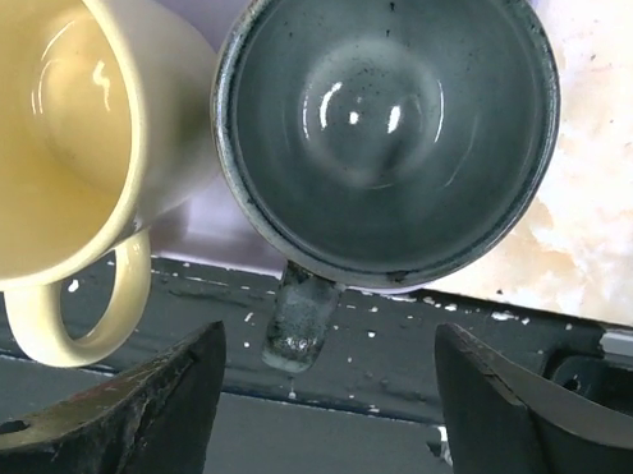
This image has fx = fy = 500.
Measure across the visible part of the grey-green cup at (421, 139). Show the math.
True span ~ 7.8 cm
Edge pixels: (228, 182), (558, 109)
Apparent span = sqrt((558 - 228)**2 + (182 - 109)**2) = 338 px
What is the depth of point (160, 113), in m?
0.114
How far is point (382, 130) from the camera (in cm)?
18.5
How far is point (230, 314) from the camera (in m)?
0.223
